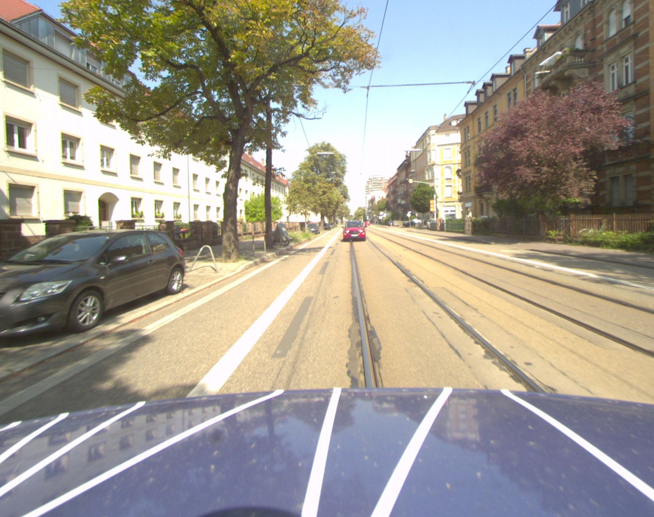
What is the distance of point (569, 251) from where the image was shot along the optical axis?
13.2m

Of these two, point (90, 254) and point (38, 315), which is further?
point (90, 254)

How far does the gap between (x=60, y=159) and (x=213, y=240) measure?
345 inches

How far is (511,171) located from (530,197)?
2.29m

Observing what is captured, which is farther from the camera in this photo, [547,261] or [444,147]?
[444,147]

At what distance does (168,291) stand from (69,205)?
15.1 metres

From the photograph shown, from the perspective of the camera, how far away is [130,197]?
22.4 meters

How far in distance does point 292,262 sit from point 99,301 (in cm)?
929

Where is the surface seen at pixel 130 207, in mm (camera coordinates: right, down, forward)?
(-13294, -3562, 22447)

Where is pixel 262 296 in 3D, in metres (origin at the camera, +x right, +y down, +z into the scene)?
(-1.50, 0.85, 7.90)

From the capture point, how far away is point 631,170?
18.7 m

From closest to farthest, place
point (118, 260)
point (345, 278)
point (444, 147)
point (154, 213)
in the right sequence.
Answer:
1. point (118, 260)
2. point (345, 278)
3. point (154, 213)
4. point (444, 147)

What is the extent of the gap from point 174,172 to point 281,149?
17401mm

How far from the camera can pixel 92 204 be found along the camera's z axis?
63.0ft

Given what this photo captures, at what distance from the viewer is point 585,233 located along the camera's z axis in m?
15.1

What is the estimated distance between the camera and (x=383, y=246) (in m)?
17.8

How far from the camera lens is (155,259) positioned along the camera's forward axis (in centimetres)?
706

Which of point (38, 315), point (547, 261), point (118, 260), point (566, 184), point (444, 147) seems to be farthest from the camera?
point (444, 147)

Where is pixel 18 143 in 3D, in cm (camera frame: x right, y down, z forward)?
(-1426, -538, 1515)

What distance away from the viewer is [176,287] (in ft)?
25.7

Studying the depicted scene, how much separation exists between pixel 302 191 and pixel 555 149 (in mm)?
20521

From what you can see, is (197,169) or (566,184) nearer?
(566,184)

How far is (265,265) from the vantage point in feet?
45.2
